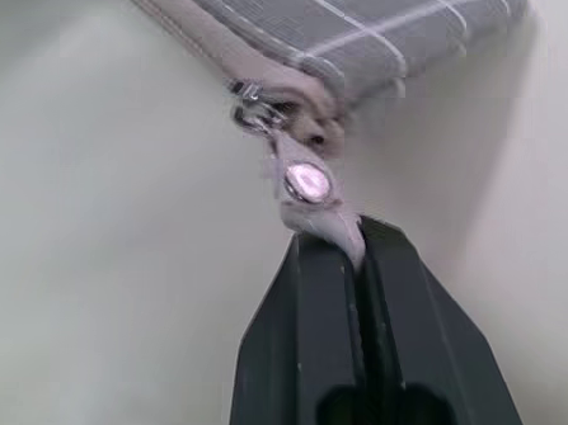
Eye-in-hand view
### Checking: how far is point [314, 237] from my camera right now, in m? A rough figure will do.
0.08 meters

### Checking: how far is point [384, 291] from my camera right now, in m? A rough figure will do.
0.07 meters

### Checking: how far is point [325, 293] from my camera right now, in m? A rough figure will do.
0.07 meters

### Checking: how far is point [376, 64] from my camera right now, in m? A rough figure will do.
0.10 meters

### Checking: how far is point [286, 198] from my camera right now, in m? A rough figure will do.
0.08 meters

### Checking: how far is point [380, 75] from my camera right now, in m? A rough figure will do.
0.10 meters

